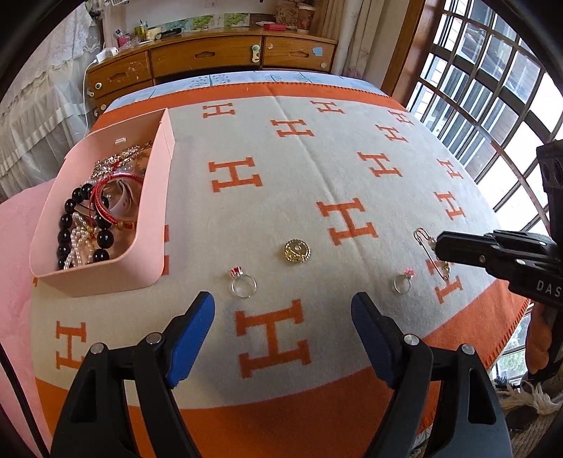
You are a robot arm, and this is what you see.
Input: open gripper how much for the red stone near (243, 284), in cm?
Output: 1.6 cm, roughly.
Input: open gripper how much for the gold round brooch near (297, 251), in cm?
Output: 2.0 cm, roughly.
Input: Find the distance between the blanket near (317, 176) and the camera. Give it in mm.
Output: The blanket near (317, 176) sits about 207 mm away.
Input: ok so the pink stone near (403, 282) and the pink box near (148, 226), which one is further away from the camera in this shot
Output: The pink stone sits farther back.
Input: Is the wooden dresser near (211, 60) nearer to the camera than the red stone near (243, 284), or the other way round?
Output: I'd say the red stone.
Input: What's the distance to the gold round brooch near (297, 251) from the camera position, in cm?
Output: Maybe 16.0 cm.
